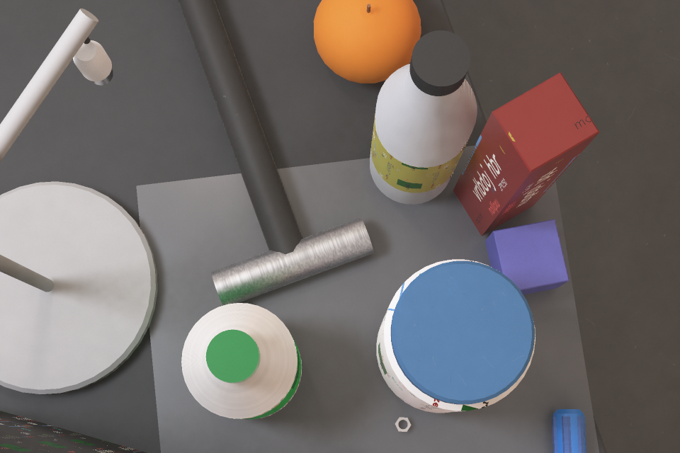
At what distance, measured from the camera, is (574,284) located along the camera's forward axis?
165.4 cm

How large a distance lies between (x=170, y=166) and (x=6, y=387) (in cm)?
19.0

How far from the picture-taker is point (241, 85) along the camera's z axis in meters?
0.777

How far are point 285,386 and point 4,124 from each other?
234 millimetres

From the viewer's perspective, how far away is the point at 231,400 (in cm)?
64.8

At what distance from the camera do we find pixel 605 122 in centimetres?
169.8

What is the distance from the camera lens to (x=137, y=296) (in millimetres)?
757

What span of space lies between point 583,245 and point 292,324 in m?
0.983

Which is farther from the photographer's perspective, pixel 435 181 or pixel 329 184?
pixel 329 184

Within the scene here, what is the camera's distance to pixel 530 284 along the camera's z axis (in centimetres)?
73.1

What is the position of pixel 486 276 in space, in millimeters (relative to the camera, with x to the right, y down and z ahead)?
(83, 28, 619)

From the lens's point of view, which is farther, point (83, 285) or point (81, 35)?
point (83, 285)

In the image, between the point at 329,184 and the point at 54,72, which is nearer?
the point at 54,72

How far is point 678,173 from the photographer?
5.526ft

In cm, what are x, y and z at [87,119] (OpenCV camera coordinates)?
(-18.2, -7.7, 79.5)

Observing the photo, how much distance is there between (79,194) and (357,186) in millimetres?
195

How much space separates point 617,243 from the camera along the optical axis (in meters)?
1.665
